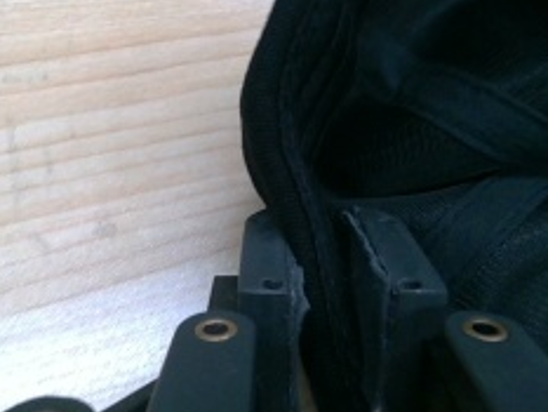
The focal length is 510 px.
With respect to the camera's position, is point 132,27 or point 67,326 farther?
point 132,27

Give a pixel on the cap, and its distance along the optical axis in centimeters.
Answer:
(530, 116), 12.7 centimeters

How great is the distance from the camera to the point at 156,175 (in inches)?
5.48

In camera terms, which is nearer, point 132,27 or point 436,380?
point 436,380

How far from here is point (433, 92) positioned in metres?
0.13

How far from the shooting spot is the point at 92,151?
0.459ft

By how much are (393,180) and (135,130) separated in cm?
7.3

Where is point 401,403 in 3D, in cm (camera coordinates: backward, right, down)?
(-7.8, 2.0, 3.0)

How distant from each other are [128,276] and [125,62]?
0.07 m

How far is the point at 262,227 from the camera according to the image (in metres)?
0.10

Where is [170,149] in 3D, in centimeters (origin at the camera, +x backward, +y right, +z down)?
(-14.4, -2.9, -1.6)

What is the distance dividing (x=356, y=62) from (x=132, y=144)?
6.6cm

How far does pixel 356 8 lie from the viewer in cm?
10.0

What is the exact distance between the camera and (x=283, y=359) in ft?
0.26

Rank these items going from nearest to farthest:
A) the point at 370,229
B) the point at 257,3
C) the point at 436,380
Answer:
the point at 436,380, the point at 370,229, the point at 257,3

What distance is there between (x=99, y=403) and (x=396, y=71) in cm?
10.4

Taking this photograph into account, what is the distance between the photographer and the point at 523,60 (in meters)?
0.13

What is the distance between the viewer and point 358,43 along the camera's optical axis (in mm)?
112
